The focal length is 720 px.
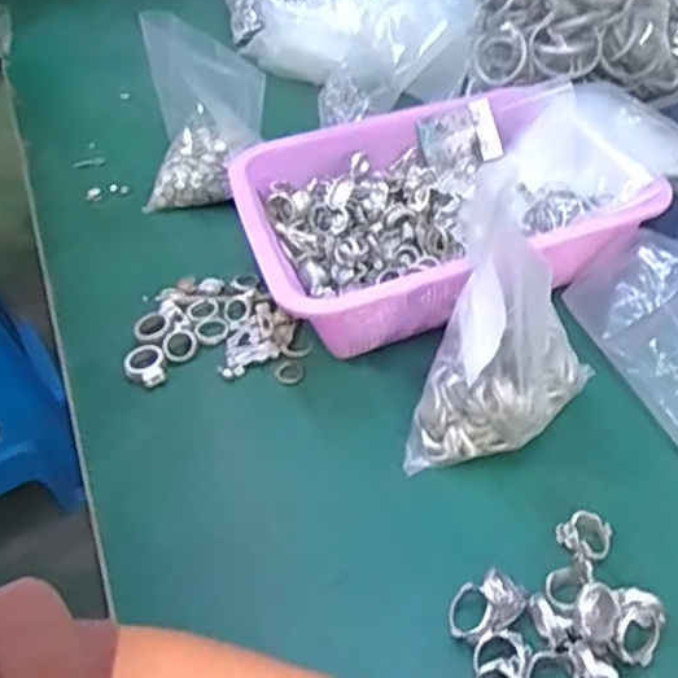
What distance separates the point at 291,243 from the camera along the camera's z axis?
56.7 cm

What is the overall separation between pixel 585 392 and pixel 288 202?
10.57 inches

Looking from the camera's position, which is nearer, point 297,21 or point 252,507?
point 252,507

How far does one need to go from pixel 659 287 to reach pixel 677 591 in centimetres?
19.2

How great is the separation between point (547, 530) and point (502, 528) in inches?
1.01

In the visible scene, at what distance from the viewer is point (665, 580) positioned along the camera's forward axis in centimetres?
39.3

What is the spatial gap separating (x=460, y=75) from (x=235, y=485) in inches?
19.08

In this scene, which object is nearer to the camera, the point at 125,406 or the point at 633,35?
the point at 125,406

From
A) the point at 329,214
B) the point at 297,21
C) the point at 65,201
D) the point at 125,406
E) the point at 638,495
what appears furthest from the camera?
the point at 297,21

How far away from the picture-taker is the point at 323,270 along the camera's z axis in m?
0.563

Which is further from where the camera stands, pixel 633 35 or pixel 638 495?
pixel 633 35

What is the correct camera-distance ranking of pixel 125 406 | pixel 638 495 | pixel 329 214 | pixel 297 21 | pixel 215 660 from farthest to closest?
pixel 297 21
pixel 329 214
pixel 125 406
pixel 638 495
pixel 215 660

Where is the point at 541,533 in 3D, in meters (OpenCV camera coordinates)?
(0.116, 0.107, 0.420)

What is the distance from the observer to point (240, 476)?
477 mm

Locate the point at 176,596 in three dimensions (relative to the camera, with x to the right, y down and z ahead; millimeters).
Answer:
(-81, 131, 436)

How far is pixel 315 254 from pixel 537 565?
276 millimetres

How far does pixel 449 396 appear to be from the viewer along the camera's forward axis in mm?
449

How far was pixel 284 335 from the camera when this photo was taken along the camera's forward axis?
1.805 feet

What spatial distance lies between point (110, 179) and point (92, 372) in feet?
0.836

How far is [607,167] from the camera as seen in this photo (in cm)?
53.9

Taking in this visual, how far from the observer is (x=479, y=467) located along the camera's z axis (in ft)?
1.488

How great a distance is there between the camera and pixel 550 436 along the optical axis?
456 mm

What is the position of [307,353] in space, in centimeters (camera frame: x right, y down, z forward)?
(-1.9, 0.6, 53.9)
